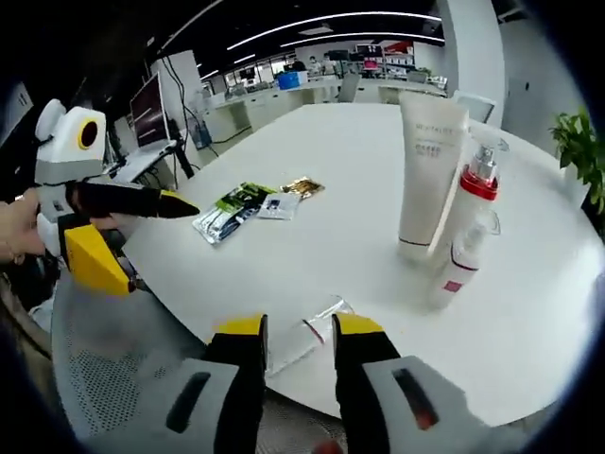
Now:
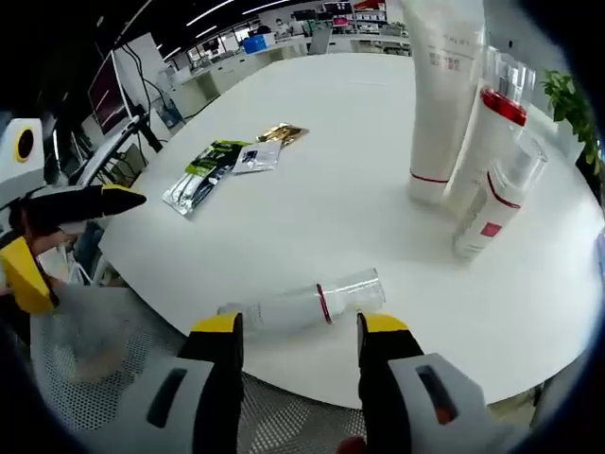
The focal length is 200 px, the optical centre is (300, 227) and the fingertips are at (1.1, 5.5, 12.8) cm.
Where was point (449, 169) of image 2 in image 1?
[430, 235]
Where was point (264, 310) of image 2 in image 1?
[271, 335]
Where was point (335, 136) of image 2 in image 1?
[347, 195]
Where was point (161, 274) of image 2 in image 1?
[184, 288]
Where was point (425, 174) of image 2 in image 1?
[410, 238]
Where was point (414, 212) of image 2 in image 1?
[400, 267]
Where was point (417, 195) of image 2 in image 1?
[403, 254]
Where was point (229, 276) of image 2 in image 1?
[244, 300]
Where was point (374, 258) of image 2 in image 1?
[360, 300]
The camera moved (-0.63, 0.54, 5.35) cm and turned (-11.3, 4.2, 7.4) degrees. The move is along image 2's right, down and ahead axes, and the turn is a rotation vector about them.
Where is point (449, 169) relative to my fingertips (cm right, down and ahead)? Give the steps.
Same point in image 1: (430, 235)
Lens distortion: too large to triangulate
Depth by eye ≈ 13.3 cm
Right of the camera ≈ 13.0 cm
Down from the camera ≈ -5.0 cm
From the fingertips = (right, down, depth) − fingertips = (13.0, -5.0, 13.3) − (1.1, 5.5, 12.8) = (11.9, -10.5, 0.5) cm
Is that point where the fingertips would close? no
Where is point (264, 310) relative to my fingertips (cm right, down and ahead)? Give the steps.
Same point in image 1: (271, 335)
Lens distortion: too large to triangulate
Depth by eye ≈ 13.3 cm
Right of the camera ≈ -2.6 cm
Down from the camera ≈ 6.0 cm
From the fingertips = (right, down, depth) − fingertips = (-2.6, 6.0, 13.3) − (1.1, 5.5, 12.8) = (-3.7, 0.5, 0.5) cm
Is that point where the fingertips would close? maybe
